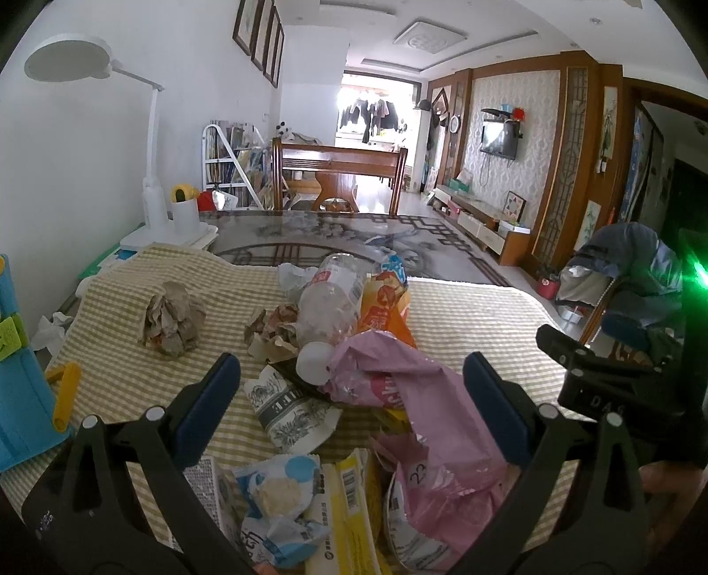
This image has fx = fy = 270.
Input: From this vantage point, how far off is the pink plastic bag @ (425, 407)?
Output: It's 14.2 centimetres away.
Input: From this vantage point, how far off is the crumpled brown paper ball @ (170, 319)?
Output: It's 24.0 centimetres away.
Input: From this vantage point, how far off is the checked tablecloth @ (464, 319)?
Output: It's 38.3 centimetres away.
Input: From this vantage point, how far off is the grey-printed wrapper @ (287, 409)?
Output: It's 18.8 centimetres away.
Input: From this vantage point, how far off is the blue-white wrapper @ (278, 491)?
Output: It's 13.1 centimetres away.
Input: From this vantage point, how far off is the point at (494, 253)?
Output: It's 259.1 centimetres away.
